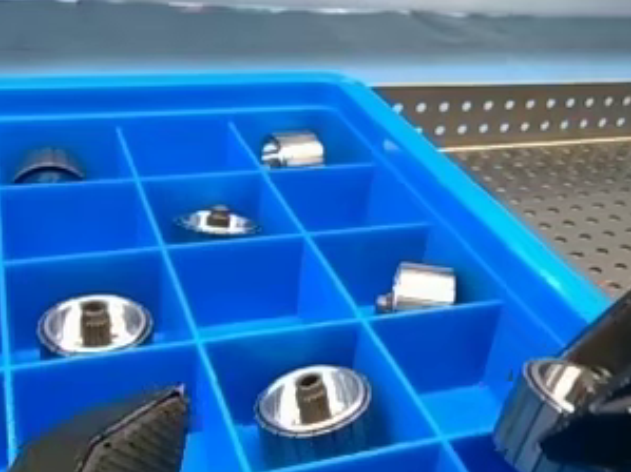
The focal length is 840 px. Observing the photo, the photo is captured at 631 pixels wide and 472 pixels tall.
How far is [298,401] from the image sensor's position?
22.3 centimetres

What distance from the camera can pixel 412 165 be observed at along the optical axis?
0.306 m

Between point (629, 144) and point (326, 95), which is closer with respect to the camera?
point (326, 95)

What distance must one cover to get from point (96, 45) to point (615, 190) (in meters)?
0.335

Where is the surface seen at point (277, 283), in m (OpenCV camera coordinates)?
(-0.012, 0.016, 0.283)

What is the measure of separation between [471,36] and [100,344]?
0.500 metres

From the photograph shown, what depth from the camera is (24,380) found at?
0.695 ft

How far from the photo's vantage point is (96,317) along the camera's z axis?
0.245 meters

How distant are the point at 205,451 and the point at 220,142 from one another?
159 millimetres

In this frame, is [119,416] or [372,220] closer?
[119,416]

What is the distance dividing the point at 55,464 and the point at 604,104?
50.2 cm

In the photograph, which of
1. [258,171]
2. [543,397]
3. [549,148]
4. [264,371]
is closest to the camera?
[543,397]

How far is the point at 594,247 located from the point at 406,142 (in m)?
0.135

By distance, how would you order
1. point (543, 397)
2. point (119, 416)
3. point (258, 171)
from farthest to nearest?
point (258, 171)
point (543, 397)
point (119, 416)

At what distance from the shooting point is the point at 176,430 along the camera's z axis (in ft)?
0.333

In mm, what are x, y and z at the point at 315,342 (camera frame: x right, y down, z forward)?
(0, 31, 239)

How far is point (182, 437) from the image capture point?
105mm

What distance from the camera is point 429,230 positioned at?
29.3cm

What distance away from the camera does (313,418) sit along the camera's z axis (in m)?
0.218

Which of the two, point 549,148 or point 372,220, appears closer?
point 372,220

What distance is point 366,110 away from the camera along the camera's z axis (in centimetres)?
34.0

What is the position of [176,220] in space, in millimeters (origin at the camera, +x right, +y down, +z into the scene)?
(-48, -5, 301)

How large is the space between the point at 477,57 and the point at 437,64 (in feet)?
0.120
